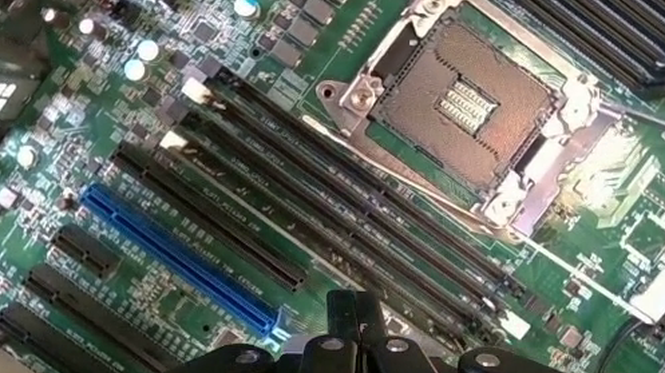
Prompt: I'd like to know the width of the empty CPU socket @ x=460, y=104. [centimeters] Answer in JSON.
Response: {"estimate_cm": 5.8}

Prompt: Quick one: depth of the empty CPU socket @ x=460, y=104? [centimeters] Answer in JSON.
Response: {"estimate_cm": 20.8}

